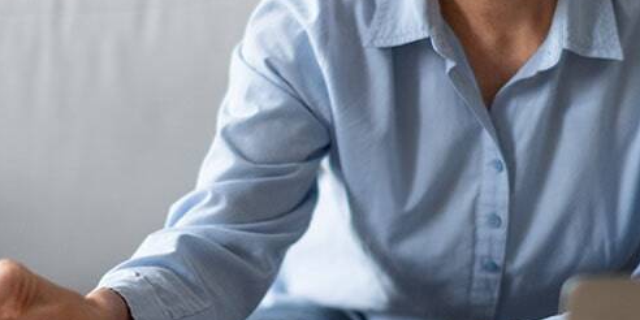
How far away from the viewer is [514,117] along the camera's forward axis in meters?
1.74

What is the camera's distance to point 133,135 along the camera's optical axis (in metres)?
2.46

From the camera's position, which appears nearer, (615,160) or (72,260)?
(615,160)

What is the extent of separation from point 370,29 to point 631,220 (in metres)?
0.33

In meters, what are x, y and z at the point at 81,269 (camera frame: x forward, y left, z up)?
(2.46, 0.33, -0.15)

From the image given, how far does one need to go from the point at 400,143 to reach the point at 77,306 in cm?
49

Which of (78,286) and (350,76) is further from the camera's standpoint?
(78,286)

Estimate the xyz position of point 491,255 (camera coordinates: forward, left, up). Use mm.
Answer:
(1737, -171, -96)

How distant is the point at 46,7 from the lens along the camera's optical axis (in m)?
2.55

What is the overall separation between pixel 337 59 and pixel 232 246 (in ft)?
0.73

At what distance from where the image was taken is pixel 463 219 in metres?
1.74

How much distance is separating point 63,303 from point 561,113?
24.2 inches

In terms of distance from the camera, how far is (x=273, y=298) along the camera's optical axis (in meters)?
1.96

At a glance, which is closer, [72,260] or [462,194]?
[462,194]

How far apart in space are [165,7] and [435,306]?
0.91 metres

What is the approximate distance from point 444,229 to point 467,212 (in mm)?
29

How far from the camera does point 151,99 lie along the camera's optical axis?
247cm

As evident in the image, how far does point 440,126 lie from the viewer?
173 centimetres

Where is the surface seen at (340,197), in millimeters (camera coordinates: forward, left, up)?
(1798, -21, -38)

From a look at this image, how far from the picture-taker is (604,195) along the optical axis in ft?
5.69

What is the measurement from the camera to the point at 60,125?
2467 millimetres
